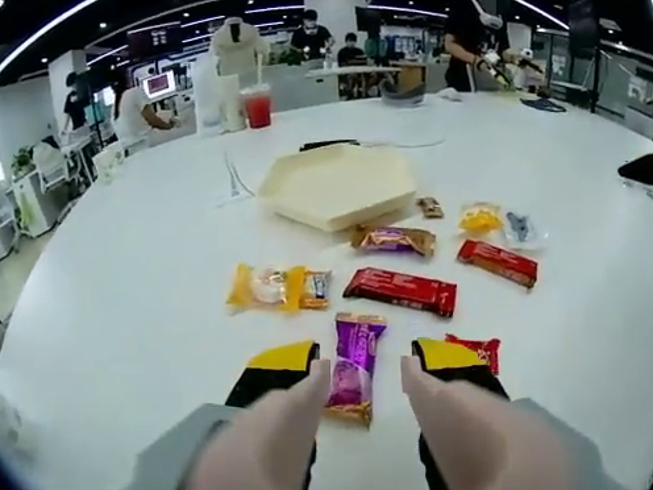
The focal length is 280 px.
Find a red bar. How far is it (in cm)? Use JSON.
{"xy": [402, 290], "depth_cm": 22.3}
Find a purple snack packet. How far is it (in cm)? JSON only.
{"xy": [356, 368], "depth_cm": 16.0}
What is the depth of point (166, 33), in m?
1.768
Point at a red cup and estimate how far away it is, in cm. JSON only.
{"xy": [257, 106], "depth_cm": 71.7}
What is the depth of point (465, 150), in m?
0.526
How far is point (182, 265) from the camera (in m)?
0.270
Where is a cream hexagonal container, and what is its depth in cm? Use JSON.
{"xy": [336, 185], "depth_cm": 39.5}
